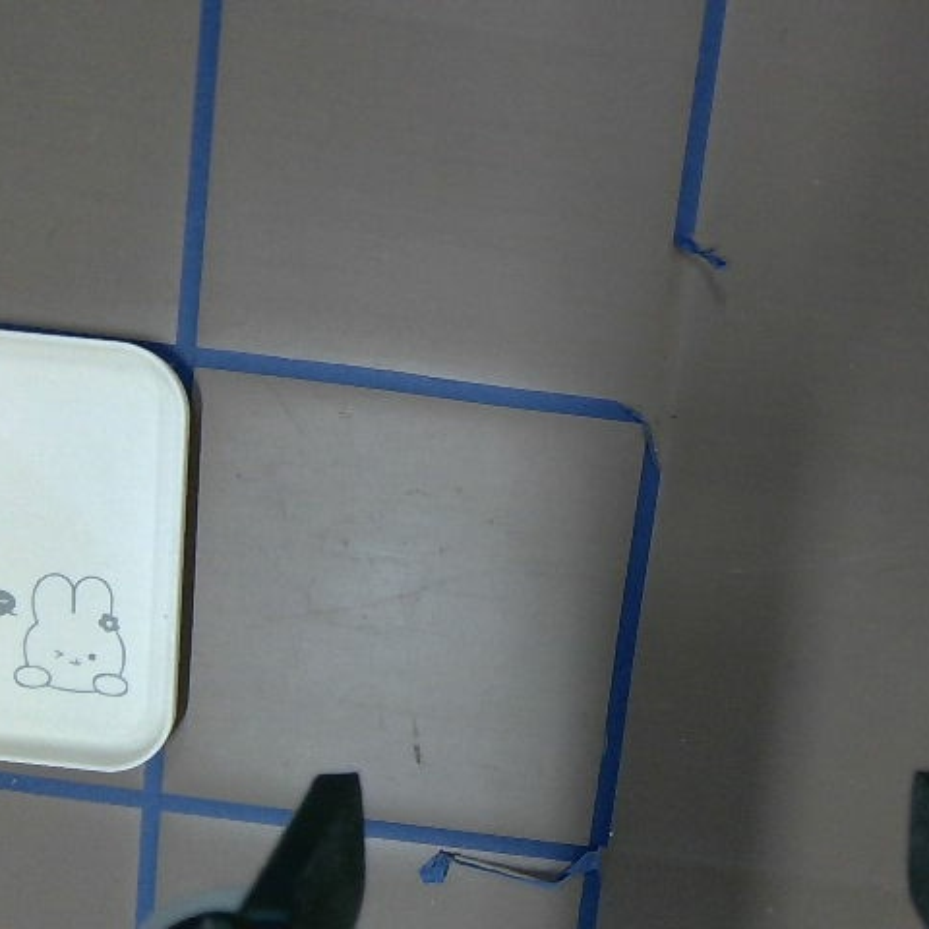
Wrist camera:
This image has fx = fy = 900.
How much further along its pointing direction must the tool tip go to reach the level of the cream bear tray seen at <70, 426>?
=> 12 in
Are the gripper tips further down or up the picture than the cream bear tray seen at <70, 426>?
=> down
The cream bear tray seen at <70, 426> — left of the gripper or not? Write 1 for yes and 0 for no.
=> 1
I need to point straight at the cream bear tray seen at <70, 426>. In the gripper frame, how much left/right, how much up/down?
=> left 11 in and up 2 in
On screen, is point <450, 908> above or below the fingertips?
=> below
